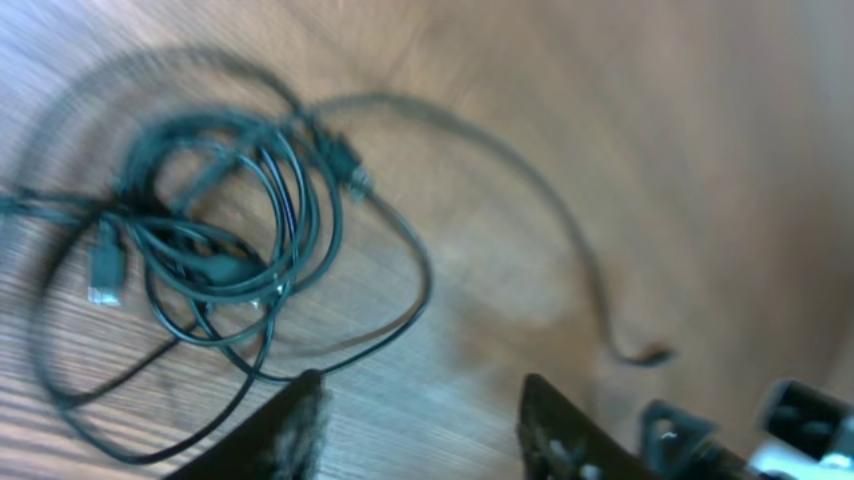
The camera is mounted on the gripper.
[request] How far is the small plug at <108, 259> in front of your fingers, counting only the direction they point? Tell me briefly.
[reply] Close to 6.8 cm.
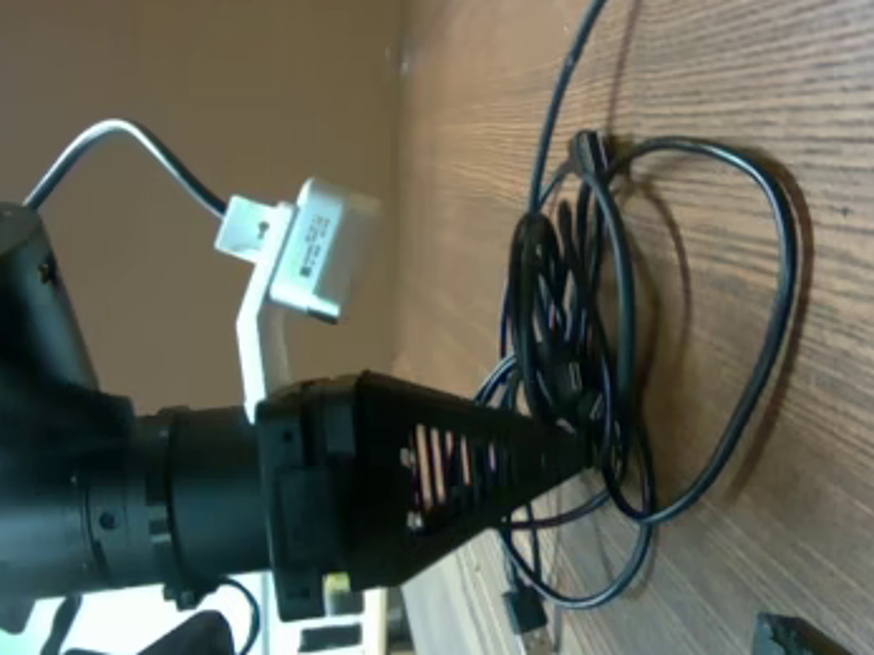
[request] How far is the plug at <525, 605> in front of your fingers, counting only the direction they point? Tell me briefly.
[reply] Close to 18.2 cm.
